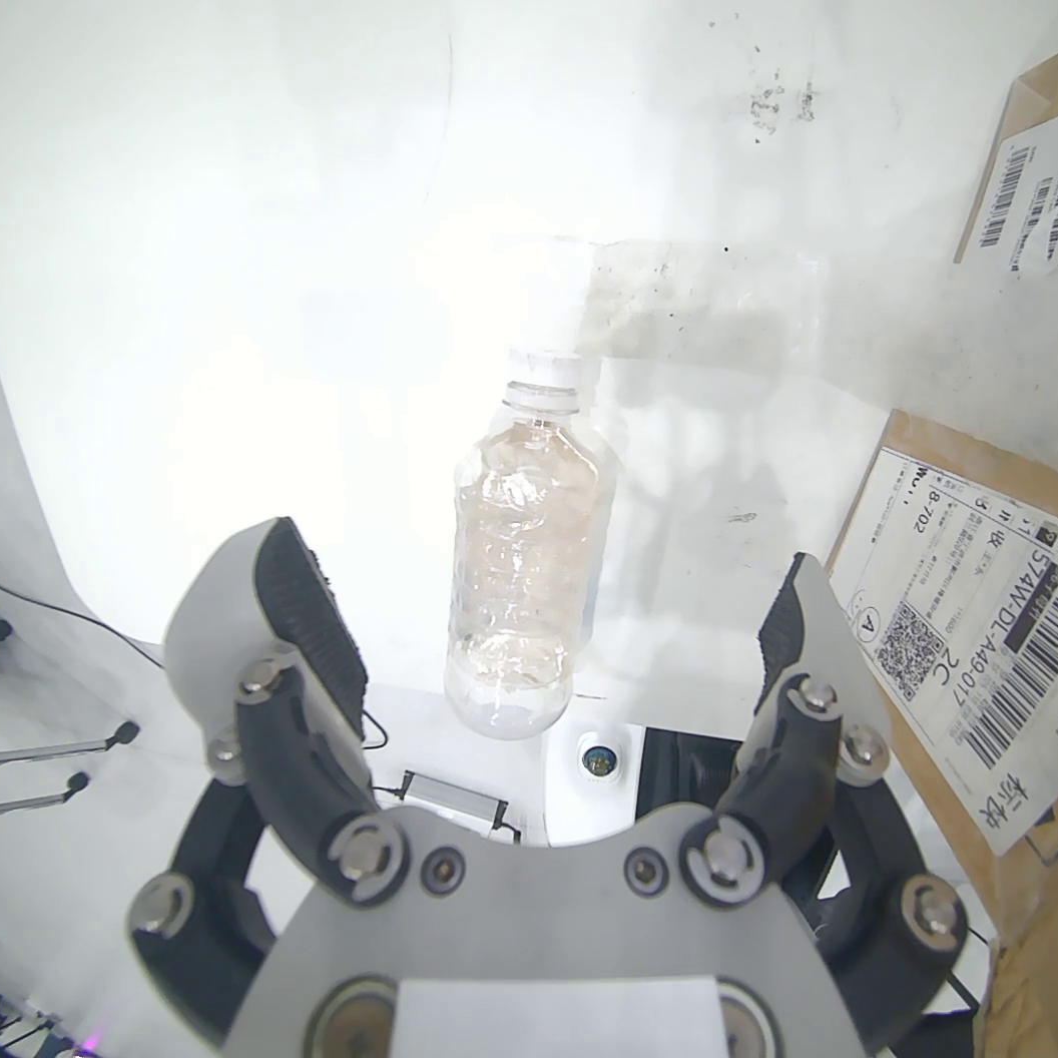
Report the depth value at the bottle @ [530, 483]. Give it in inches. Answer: 7.4 in.
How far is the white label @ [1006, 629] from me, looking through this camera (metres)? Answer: 0.133 m.
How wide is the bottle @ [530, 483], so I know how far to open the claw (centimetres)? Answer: 5.7 cm.
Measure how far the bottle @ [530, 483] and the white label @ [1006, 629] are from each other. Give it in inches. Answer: 6.3 in.
